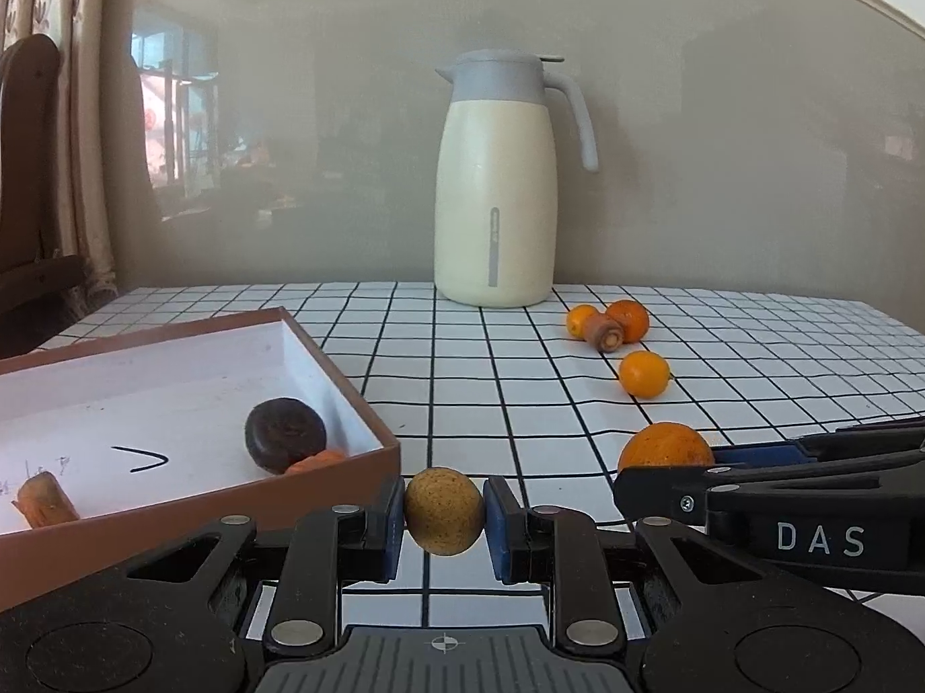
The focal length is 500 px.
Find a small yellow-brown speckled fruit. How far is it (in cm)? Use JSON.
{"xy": [443, 501], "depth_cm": 13.3}
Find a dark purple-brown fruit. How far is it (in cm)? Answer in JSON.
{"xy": [282, 431], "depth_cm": 24.2}
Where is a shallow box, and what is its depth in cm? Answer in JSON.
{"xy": [136, 419], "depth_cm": 29.0}
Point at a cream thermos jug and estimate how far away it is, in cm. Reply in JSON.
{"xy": [496, 198], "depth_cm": 47.7}
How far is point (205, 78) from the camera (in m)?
0.543
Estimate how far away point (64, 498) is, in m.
0.182
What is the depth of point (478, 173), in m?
0.473
